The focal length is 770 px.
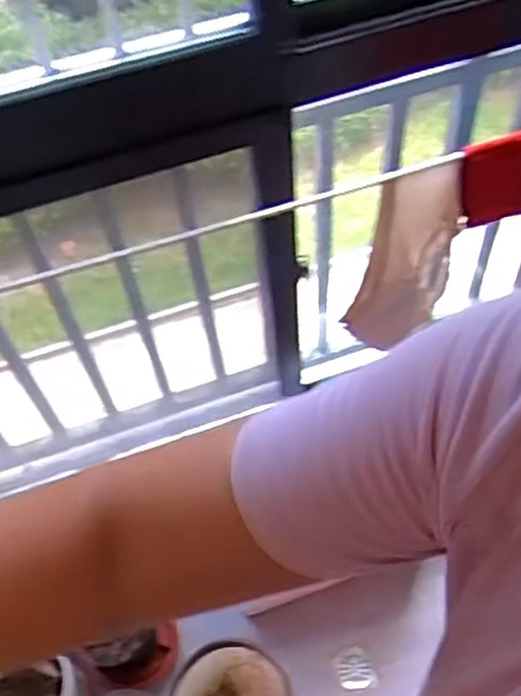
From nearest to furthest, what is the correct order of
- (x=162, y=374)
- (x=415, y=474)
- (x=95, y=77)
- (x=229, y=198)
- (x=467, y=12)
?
(x=415, y=474)
(x=95, y=77)
(x=467, y=12)
(x=229, y=198)
(x=162, y=374)

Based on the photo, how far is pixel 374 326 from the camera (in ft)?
4.668

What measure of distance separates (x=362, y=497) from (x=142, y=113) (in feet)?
3.079

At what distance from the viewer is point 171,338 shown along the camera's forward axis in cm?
185.6

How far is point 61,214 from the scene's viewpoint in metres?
1.321

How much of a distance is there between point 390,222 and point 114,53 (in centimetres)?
46.6

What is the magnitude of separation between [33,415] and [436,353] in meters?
1.681

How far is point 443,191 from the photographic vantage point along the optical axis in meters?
1.202

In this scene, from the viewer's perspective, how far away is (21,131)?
1.066 m

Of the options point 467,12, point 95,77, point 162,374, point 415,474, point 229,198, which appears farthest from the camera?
point 162,374

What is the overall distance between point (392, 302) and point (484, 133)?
0.495 meters

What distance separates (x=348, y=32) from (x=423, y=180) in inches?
9.98

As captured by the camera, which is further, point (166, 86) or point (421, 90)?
point (421, 90)

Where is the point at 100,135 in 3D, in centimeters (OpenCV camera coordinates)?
(-22.5, -29.8, 111.7)

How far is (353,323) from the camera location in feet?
4.668

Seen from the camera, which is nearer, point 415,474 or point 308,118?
point 415,474

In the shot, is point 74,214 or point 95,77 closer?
point 95,77

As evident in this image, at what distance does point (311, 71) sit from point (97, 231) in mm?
471

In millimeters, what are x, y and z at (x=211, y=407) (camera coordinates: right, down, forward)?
(-129, 158, 2015)

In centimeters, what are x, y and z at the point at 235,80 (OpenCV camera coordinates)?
(-3.5, -38.3, 113.8)

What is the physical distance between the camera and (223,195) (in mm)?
1371

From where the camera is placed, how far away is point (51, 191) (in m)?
1.170

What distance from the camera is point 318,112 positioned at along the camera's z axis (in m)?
1.339
